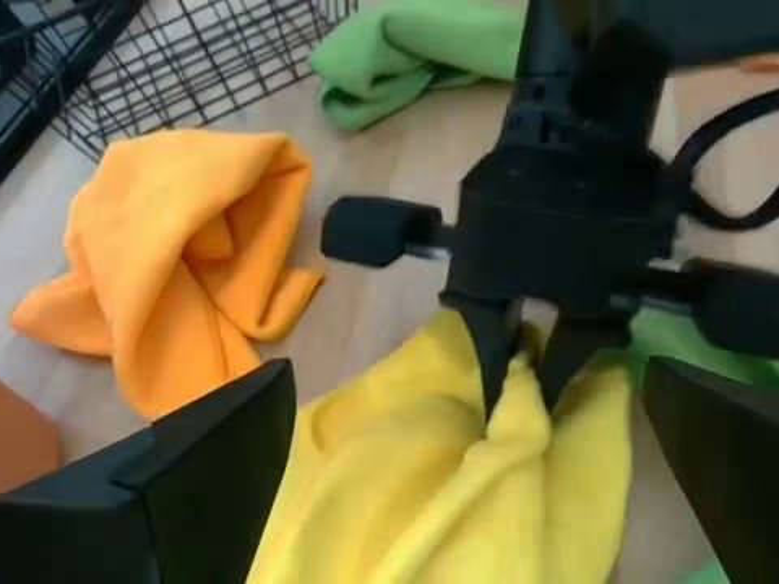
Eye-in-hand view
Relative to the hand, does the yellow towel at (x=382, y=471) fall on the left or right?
Left
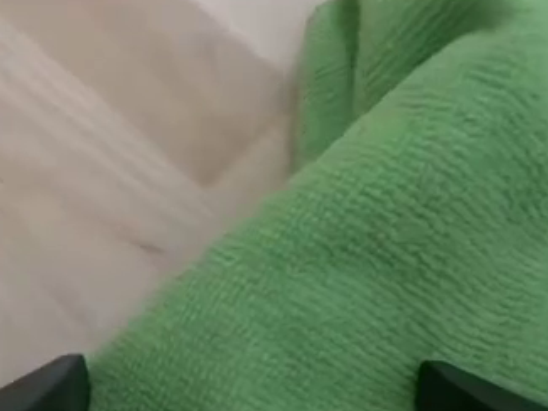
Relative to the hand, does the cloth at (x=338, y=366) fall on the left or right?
Right
